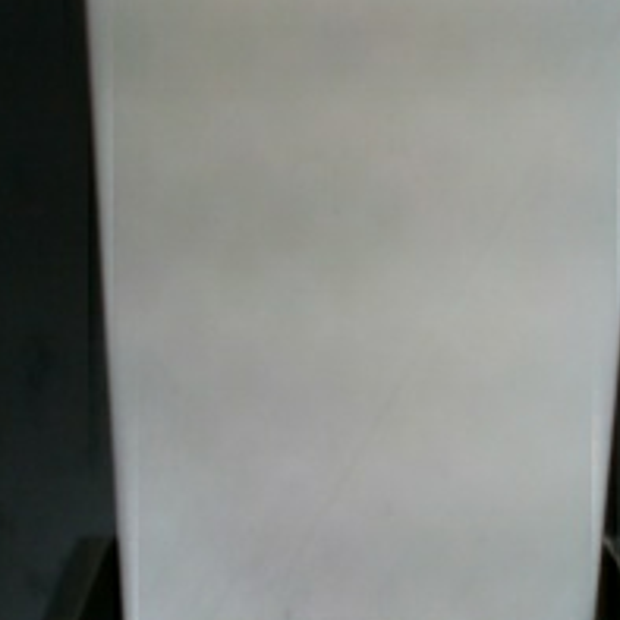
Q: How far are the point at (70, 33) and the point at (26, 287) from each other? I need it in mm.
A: 62
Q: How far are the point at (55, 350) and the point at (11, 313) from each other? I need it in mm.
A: 19
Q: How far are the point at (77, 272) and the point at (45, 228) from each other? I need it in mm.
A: 15
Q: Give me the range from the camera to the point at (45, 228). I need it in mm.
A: 210
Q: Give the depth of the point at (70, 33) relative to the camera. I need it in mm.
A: 201
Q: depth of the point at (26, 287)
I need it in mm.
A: 211
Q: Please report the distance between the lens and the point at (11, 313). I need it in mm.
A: 212
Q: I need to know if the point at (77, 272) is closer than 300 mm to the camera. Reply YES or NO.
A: YES
